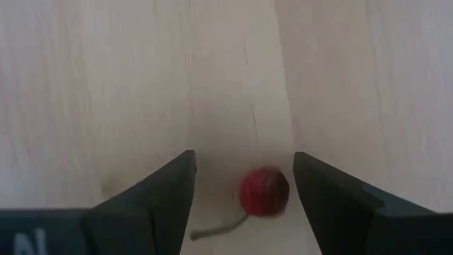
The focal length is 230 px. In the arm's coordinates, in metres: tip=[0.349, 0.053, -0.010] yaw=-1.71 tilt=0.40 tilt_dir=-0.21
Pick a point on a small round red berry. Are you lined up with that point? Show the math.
Small round red berry: pixel (264, 191)
Where the gripper would land: (247, 164)
Offset right in the picture ≈ 0.007 m
Offset up in the picture ≈ -0.011 m
Picture right, in the arm's axes = (cos(yaw), sin(yaw)) = (cos(-1.71), sin(-1.71)) = (-0.139, -0.990)
Picture up, in the arm's axes = (-sin(yaw), cos(yaw)) = (0.990, -0.139)
Move = offset right × picture right + offset up × picture up = 0.007 × (-0.139, -0.990) + (-0.011) × (0.990, -0.139) = (-0.012, -0.005) m
Goal = tip + move = (0.349, 0.053) + (-0.012, -0.005) = (0.337, 0.048) m
Length of the move = √((-0.012)² + (-0.005)²) = 0.013 m
Lined up (within 0.02 m)? 0.013 < 0.02, so yes
